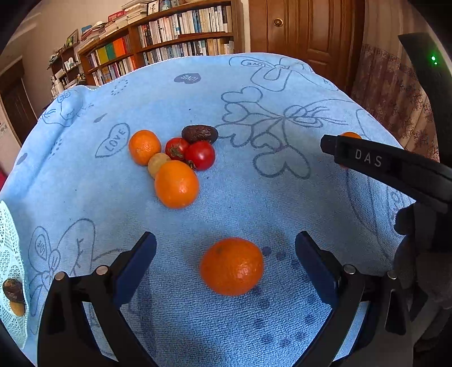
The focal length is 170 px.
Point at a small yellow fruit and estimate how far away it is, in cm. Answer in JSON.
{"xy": [156, 162], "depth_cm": 15.6}
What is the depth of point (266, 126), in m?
0.210
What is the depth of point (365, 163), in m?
0.073
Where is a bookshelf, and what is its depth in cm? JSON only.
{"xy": [137, 50], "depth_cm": 94.6}
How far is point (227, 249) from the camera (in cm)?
9.6
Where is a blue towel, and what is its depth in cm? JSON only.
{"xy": [79, 200], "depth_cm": 15.3}
